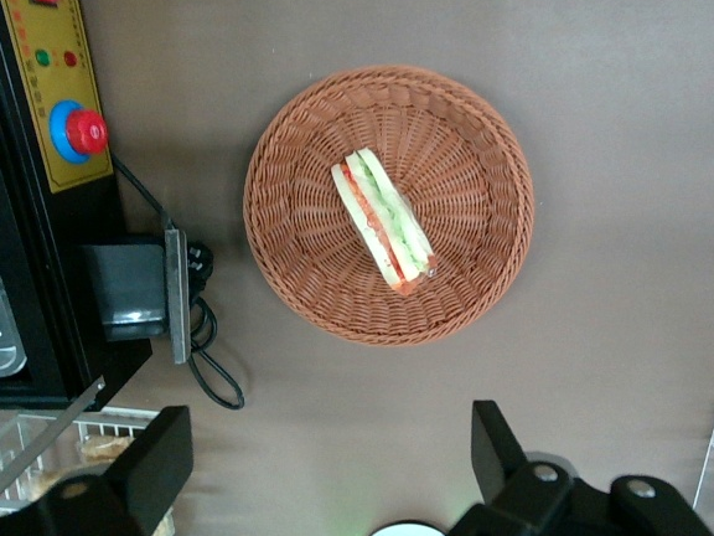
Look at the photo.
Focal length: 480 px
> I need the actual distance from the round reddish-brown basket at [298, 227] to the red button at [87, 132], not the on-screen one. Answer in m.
Around 0.221 meters, point to point.
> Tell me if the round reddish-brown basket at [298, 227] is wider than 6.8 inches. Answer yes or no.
yes
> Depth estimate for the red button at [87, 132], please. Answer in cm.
Estimated at 45.4 centimeters.
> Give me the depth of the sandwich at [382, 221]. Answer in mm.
Roughly 453 millimeters.
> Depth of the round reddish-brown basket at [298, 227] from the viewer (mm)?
543 millimeters, roughly.
